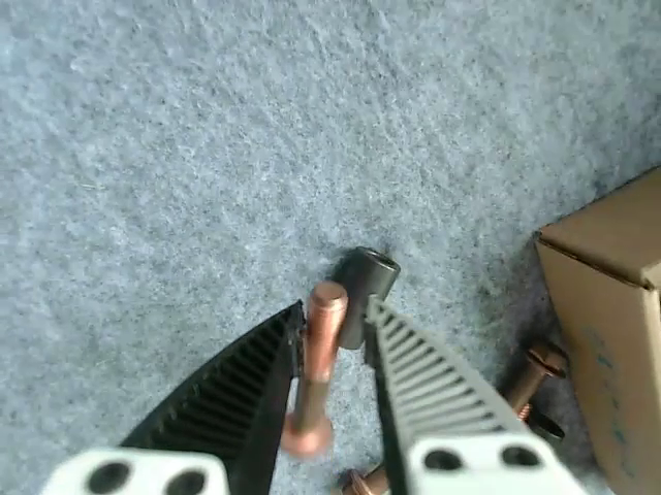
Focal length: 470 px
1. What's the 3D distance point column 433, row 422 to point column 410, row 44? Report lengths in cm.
12.0 centimeters
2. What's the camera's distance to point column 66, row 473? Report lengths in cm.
7.0 centimeters
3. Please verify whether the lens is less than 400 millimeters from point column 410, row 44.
Yes
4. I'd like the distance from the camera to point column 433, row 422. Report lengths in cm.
8.5 centimeters
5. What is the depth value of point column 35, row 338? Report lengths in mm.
154 millimeters
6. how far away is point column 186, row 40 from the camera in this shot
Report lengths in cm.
13.8 centimeters
